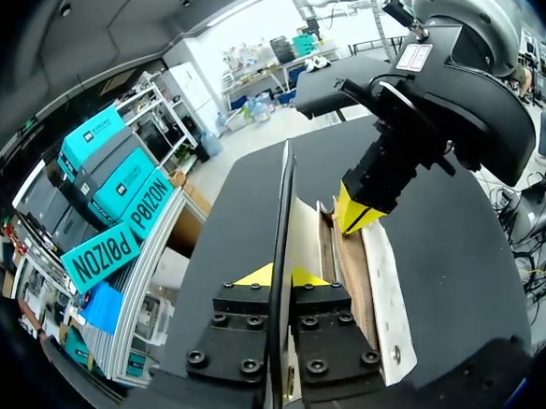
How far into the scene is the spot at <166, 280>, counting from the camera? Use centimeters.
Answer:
106.7 cm
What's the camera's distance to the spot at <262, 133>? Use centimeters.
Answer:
303.7 cm
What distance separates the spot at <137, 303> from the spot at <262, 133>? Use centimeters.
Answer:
292.8 cm
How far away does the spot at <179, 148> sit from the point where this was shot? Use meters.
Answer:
3.241 m
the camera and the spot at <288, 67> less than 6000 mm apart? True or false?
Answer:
true
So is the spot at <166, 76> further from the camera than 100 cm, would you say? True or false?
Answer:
true
